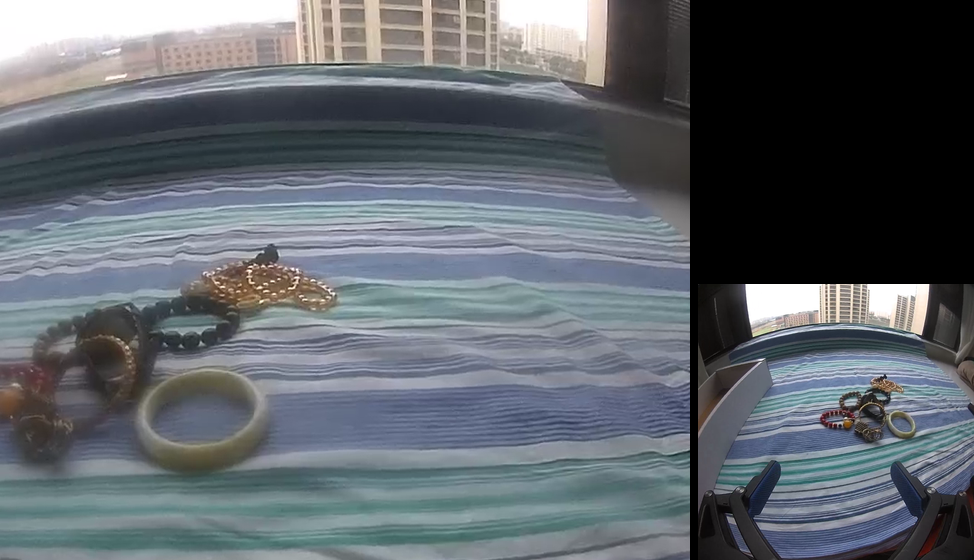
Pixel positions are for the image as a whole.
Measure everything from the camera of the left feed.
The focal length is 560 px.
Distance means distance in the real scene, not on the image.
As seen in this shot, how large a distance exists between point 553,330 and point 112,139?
0.65 metres

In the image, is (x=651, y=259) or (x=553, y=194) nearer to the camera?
(x=651, y=259)

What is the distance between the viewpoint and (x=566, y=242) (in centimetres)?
51.6

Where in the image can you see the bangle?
(204, 418)

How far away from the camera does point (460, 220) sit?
55.2 cm

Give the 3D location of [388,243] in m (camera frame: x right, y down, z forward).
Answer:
(0.039, -0.033, 0.499)

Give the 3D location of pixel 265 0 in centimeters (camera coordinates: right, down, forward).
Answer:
(-11.4, -50.3, 90.4)

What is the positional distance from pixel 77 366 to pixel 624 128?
34.58 inches

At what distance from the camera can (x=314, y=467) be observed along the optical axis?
0.26 metres

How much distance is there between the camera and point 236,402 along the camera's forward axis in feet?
0.99

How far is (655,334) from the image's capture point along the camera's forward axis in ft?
1.24

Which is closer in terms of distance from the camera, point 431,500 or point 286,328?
point 431,500

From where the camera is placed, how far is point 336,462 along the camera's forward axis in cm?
26.2

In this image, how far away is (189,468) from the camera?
251 millimetres

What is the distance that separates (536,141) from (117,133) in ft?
2.02

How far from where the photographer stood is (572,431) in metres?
0.28

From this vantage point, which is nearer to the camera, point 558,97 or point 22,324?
point 22,324

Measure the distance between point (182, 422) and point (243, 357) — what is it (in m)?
0.07
